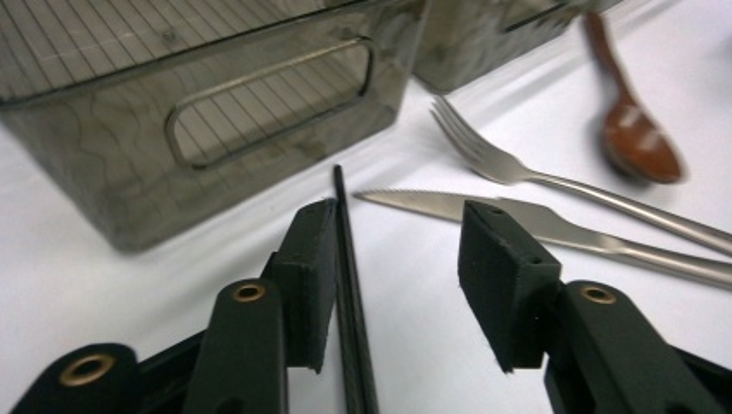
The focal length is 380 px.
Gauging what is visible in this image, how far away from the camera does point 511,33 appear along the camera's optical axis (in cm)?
22.6

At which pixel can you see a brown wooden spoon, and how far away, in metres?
(637, 130), 0.210 metres

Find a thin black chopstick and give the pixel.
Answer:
[346, 259]

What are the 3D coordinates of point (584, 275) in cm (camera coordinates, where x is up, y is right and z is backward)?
(-3.2, 10.1, -17.3)

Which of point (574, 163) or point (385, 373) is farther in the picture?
point (574, 163)

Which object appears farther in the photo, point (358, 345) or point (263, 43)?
point (358, 345)

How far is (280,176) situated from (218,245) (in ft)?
0.14

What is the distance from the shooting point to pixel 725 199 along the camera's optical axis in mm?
212

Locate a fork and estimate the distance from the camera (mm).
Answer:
(492, 159), 202 mm

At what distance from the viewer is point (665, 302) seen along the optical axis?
0.17 meters

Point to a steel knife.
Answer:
(527, 223)

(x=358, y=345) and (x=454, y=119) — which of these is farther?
(x=454, y=119)

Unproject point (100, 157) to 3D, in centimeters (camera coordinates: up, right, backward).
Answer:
(1.4, -7.8, -10.9)

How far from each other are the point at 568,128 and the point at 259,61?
190mm

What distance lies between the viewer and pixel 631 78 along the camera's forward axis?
26.6 centimetres

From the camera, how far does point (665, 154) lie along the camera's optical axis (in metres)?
0.20

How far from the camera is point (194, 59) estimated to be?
107 millimetres

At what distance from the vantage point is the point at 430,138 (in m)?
0.21

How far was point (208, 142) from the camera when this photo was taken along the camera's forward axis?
0.18 meters

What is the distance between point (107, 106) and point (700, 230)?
0.26 metres

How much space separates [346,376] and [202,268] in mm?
72
